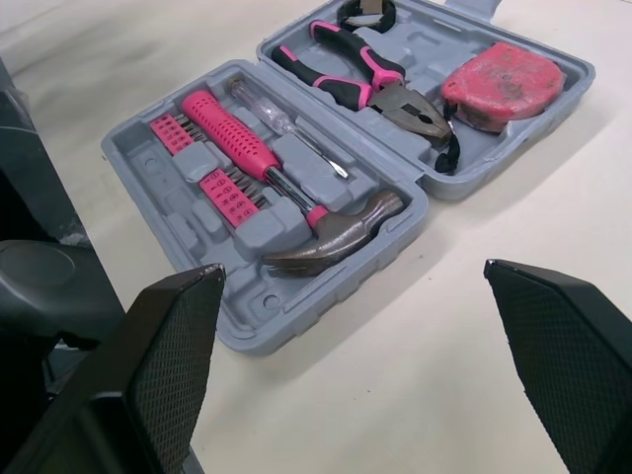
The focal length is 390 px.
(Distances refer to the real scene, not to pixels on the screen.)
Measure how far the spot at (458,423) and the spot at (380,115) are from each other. around 170 mm
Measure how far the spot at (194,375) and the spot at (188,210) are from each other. around 162 mm
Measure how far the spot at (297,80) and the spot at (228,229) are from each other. around 122 mm
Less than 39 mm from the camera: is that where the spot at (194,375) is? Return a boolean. false
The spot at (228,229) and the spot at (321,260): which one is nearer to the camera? the spot at (321,260)
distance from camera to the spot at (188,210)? around 226 mm
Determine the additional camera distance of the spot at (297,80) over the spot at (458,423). around 115 mm
